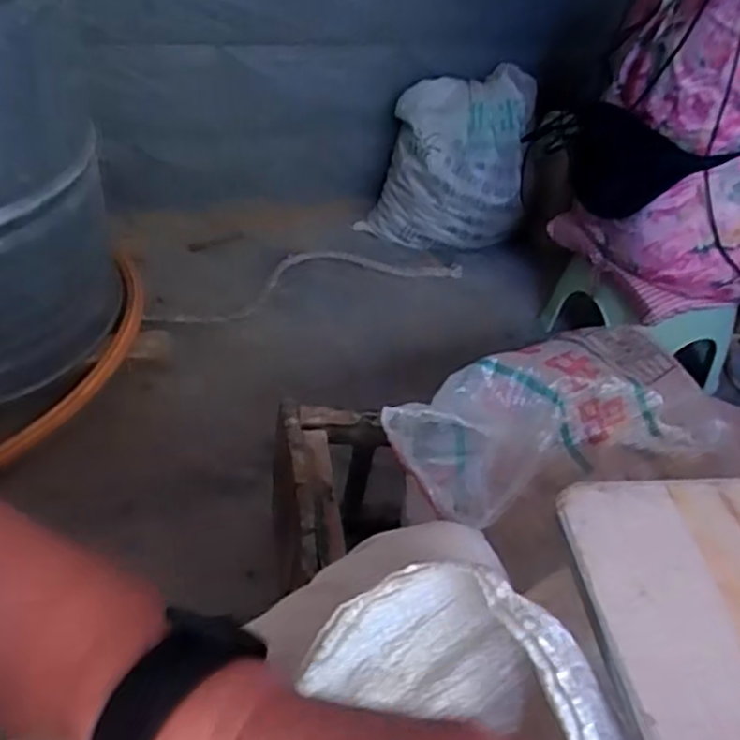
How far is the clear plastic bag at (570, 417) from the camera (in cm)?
66.4
